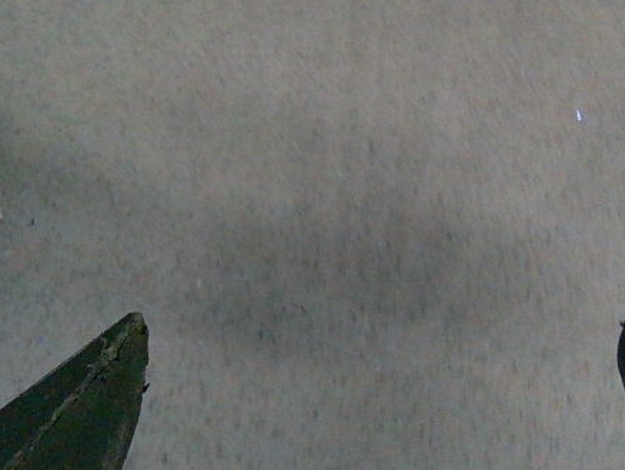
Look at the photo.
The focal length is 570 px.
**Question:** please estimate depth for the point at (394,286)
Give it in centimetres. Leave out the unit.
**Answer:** 30.2

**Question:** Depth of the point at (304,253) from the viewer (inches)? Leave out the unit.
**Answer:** 12.2

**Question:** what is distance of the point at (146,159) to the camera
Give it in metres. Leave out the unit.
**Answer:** 0.338

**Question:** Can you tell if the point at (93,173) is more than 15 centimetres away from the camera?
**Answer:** Yes.

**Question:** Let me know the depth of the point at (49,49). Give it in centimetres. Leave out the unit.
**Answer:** 37.8

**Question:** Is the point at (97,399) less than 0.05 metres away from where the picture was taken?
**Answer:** No.

